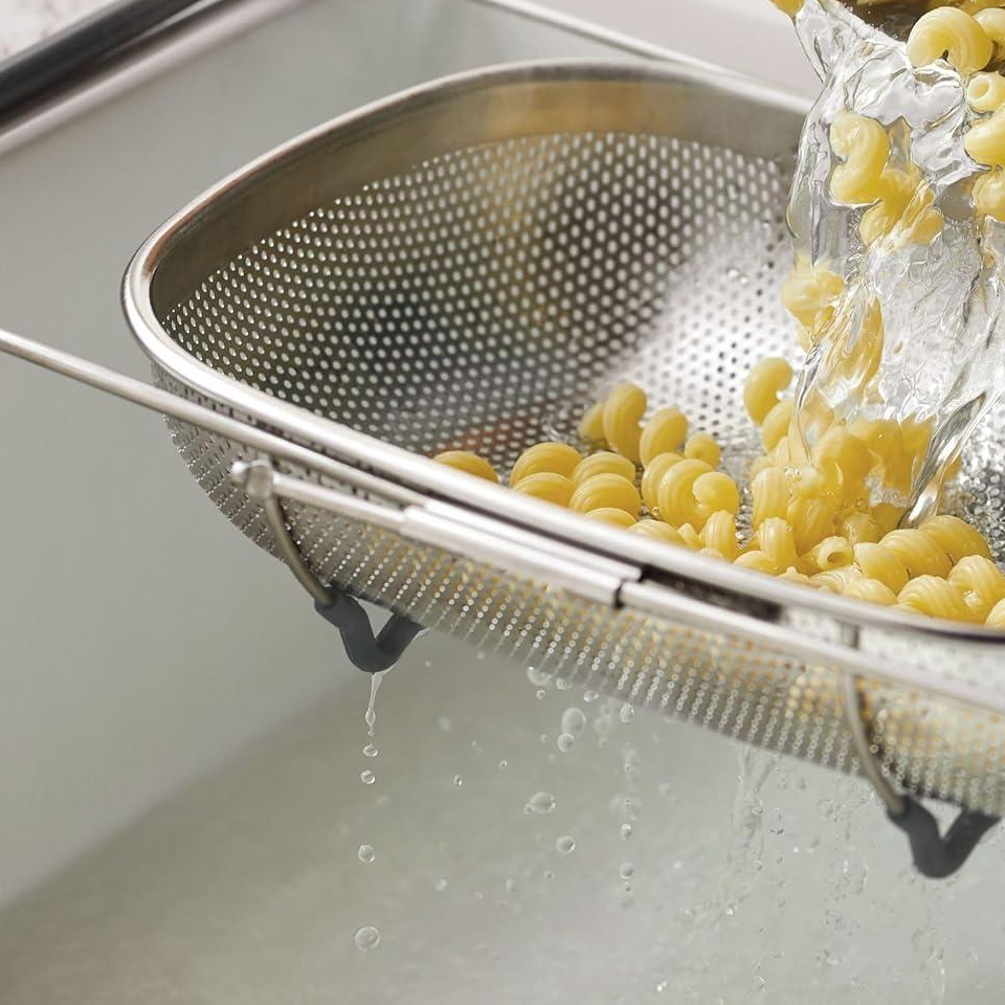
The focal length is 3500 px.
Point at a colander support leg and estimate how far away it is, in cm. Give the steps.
Location: (322, 593)
Edges: (233, 465), (392, 666)
Size in the image = sqrt((392 - 233)^2 + (666 - 465)^2) = 256 px
Actual size: about 8.2 cm
Distance from the camera = focal length * actual size / size in the image = 3500 * 8.2 / 256 = 112.1 cm
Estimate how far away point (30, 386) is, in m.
1.274
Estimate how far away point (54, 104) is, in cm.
127.5
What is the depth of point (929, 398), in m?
1.181
